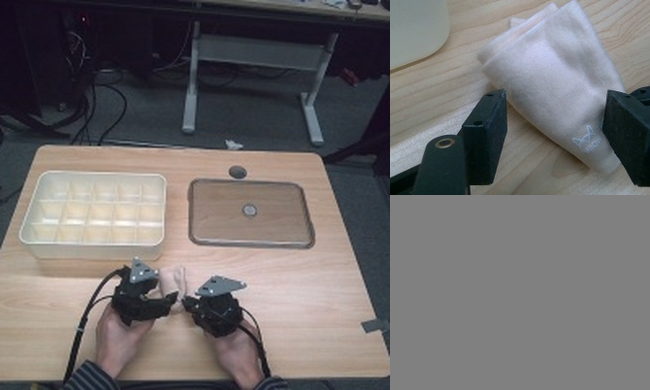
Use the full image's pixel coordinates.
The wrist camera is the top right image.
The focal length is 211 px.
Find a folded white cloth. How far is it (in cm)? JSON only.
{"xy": [558, 80], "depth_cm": 9.5}
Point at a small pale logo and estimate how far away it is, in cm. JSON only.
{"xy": [587, 140], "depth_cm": 9.6}
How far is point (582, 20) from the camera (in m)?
0.10
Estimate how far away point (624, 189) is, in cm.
11.5
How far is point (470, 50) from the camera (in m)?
0.14
